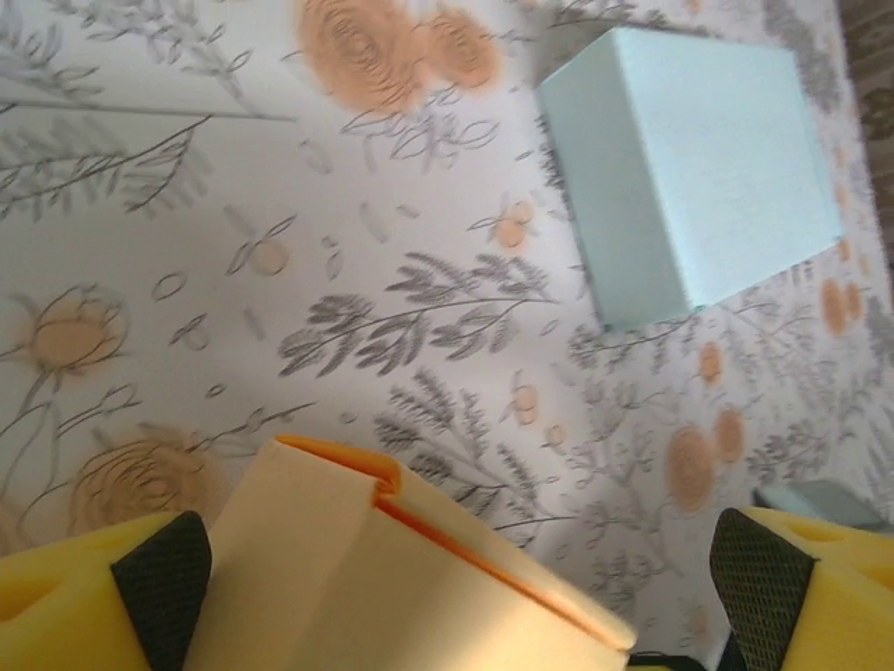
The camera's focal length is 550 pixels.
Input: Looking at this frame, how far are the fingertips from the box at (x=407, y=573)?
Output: 12 millimeters
